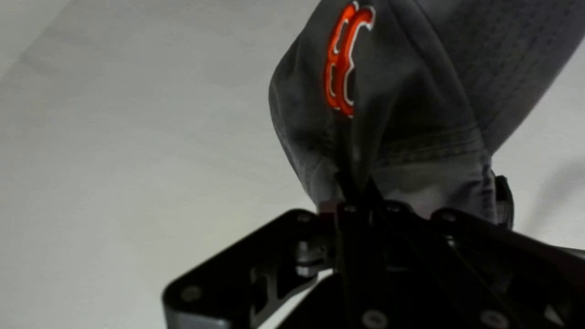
Between the surface at column 340, row 236 and the surface at column 395, row 87, the one that comes first in depth is the surface at column 340, row 236.
Between the surface at column 135, row 177 and the cap @ column 411, row 105, the lens is nearest to the cap @ column 411, row 105.
The camera is separated from the surface at column 95, row 308 by 66 cm.
The Euclidean distance from the cap @ column 411, row 105 to the surface at column 241, row 161 measures 59 cm.
Relative to the camera, the surface at column 44, row 212 sits at a depth of 76 cm.
The distance between the camera and the surface at column 236, row 201 comes out to 69 cm.
The depth of the surface at column 241, row 161 is 72 cm.
The direct distance between the surface at column 395, row 87 and the surface at column 340, row 236 works out to 8 cm.
